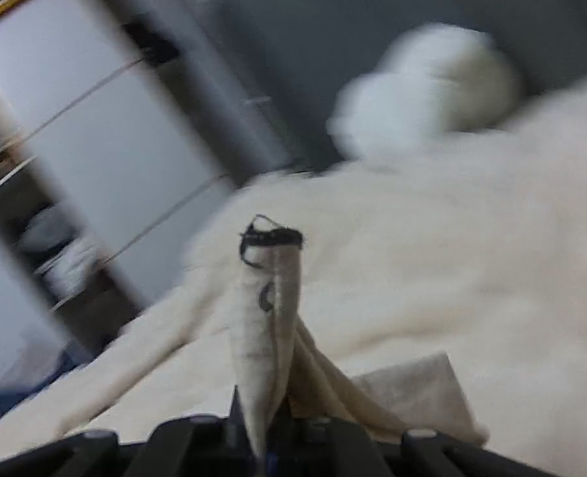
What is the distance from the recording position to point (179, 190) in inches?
80.24

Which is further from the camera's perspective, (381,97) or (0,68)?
(0,68)

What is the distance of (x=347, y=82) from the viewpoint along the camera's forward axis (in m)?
1.144

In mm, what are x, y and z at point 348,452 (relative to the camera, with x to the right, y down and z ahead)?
(10, 39, 82)

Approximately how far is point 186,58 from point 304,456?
7.786 ft

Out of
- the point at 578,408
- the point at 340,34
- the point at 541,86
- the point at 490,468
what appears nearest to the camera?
the point at 490,468

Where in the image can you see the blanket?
(571,250)

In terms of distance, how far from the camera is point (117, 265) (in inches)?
76.89

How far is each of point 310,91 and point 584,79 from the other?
2.728 ft

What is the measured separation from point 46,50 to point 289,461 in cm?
225.0

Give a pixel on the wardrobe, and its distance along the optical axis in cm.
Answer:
[51, 172], 186.5 cm

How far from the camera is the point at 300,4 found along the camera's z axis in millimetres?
1082

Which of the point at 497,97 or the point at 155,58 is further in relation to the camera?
the point at 155,58

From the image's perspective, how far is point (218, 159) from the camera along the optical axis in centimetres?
214.5

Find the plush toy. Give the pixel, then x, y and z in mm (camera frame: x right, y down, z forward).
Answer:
(428, 87), at (221, -249, 745)

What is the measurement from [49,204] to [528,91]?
6.450ft

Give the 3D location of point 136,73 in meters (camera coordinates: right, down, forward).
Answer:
(-0.677, -0.747, 1.986)

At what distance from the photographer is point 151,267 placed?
6.544 ft

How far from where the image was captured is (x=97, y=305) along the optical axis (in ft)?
6.456

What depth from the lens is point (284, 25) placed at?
1196 millimetres
